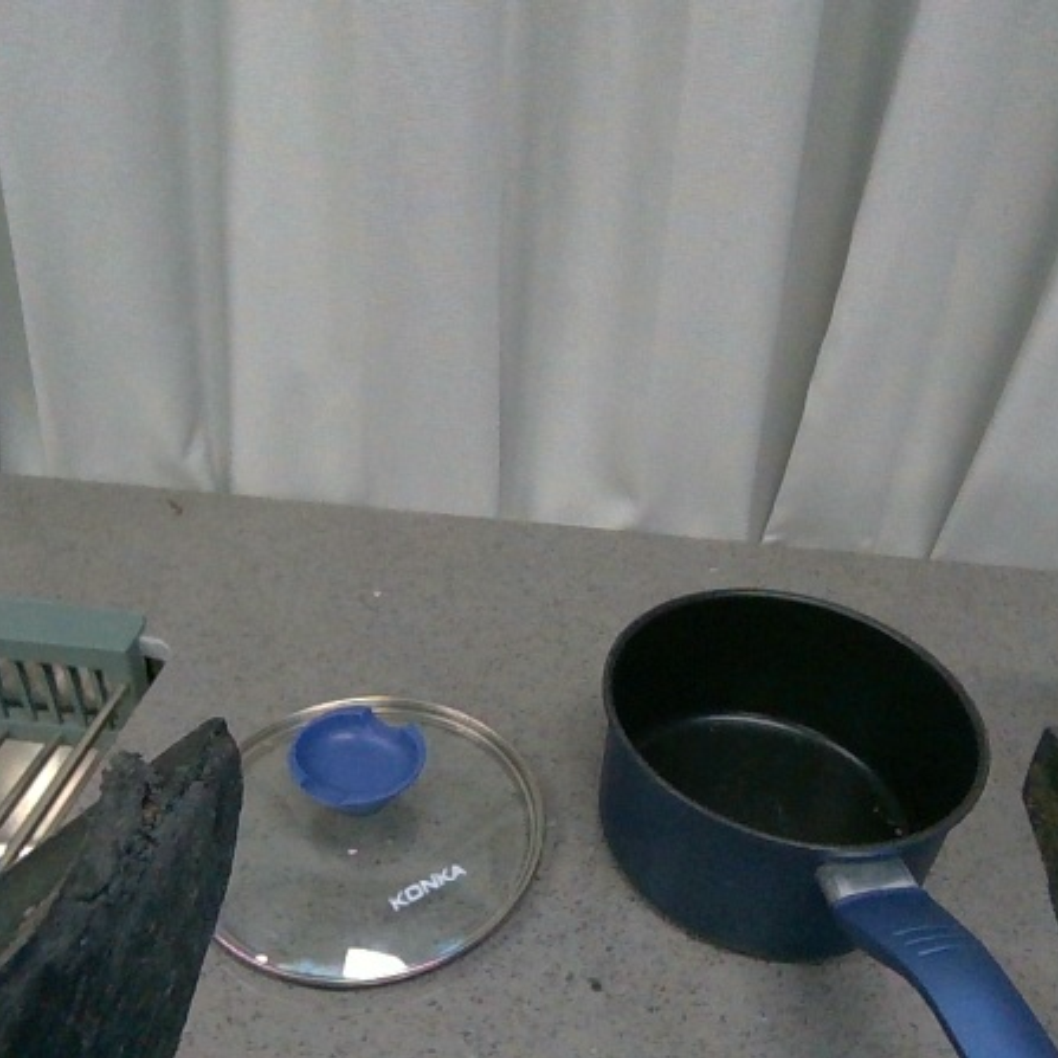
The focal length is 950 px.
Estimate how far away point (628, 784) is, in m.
0.41
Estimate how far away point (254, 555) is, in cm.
65.8
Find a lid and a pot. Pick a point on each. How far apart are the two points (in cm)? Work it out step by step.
Lid: pixel (368, 876), depth ≈ 43.5 cm
Pot: pixel (794, 758), depth ≈ 51.0 cm
Gap across the image ≈ 22.0 cm
Depth gap = 51.0 - 43.5 = 7.5 cm
Total distance = √(gap across the image² + depth gap²) = √(22.0² + 7.5²) = 23.2 cm
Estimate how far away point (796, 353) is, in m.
0.63
